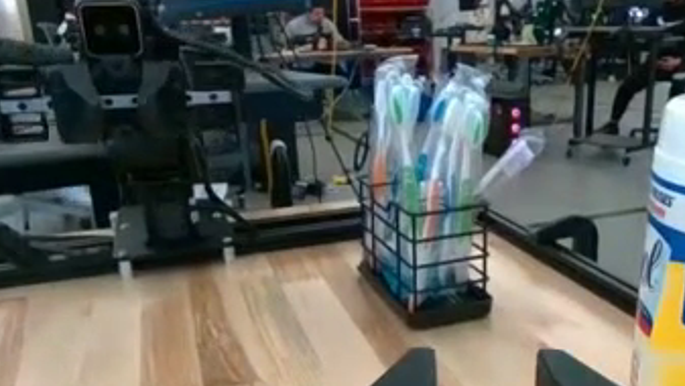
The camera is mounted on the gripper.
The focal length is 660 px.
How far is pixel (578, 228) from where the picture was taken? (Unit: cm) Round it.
70 centimetres.

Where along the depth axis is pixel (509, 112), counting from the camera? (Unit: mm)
It's roughly 4976 millimetres from the lens.

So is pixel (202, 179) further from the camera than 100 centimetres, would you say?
nope

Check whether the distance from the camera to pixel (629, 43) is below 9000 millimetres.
yep

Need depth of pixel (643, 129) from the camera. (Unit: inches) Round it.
About 186 inches.

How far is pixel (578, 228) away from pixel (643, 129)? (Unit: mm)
It comes to 4523 millimetres.

